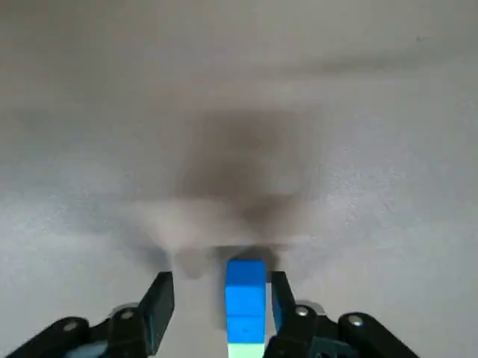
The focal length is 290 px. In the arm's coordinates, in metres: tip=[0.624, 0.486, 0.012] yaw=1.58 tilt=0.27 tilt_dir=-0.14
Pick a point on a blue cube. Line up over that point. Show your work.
Blue cube: pixel (246, 286)
Spot straight below the gripper: (224, 281)
Offset right in the image ≈ 0.012 m
Offset up in the image ≈ 0.016 m
Image right, in the arm's axes = (cos(yaw), sin(yaw)) = (cos(1.58), sin(1.58)) = (-0.009, 1.000)
Image up, in the arm's axes = (-sin(yaw), cos(yaw)) = (-1.000, -0.009)
Move = offset right × image right + offset up × image up = 0.012 × (-0.009, 1.000) + 0.016 × (-1.000, -0.009) = (-0.016, 0.012) m
New position = tip + move = (0.624, 0.486) + (-0.016, 0.012) = (0.608, 0.498) m
Length of the move = √((-0.016)² + 0.012²) = 0.02000 m
Lined up already (within 0.02 m)? 0.02000 ≥ 0.02, so no
